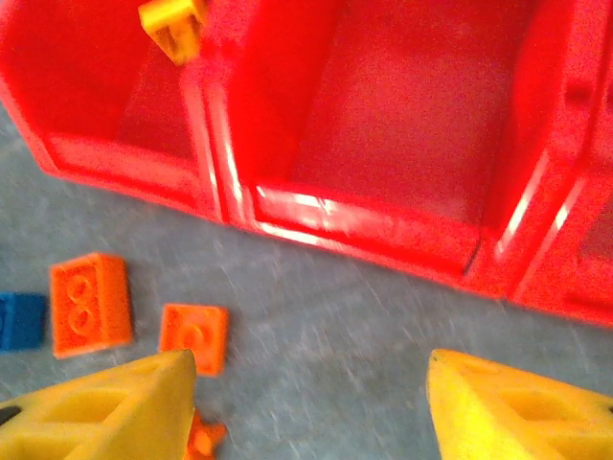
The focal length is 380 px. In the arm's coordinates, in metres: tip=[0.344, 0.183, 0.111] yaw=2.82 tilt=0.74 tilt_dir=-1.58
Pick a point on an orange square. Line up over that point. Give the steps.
Orange square: pixel (196, 328)
Where the gripper would land: (362, 344)
Gap right in the image ≈ -0.079 m
Gap up in the image ≈ 0.007 m
Image right, in the arm's axes = (cos(yaw), sin(yaw)) = (cos(2.82), sin(2.82)) = (-0.949, 0.316)
Image up, in the arm's axes = (-sin(yaw), cos(yaw)) = (-0.316, -0.949)
Move = gap right · image right + gap up · image up = -0.079 · (-0.949, 0.316) + 0.007 · (-0.316, -0.949) = (0.073, -0.032) m
Target = tip + move = (0.344, 0.183) + (0.073, -0.032) = (0.417, 0.151) m
Length of the move = √(0.073² + (-0.032)²) = 0.080 m
Lined up before the move (within 0.02 m)? 0.080 ≥ 0.02, so no
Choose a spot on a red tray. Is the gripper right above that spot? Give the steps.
Red tray: pixel (400, 134)
Where the gripper would land: (362, 344)
Gap right in the image ≈ 0.025 m
Gap up in the image ≈ 0.103 m
Image right, in the arm's axes = (cos(yaw), sin(yaw)) = (cos(2.82), sin(2.82)) = (-0.949, 0.316)
Image up, in the arm's axes = (-sin(yaw), cos(yaw)) = (-0.316, -0.949)
Move = gap right · image right + gap up · image up = 0.025 · (-0.949, 0.316) + 0.103 · (-0.316, -0.949) = (-0.056, -0.090) m
Target = tip + move = (0.344, 0.183) + (-0.056, -0.090) = (0.288, 0.093) m
Length of the move = √((-0.056)² + (-0.090)²) = 0.106 m
Lined up (within 0.02 m)? 0.106 ≥ 0.02, so no
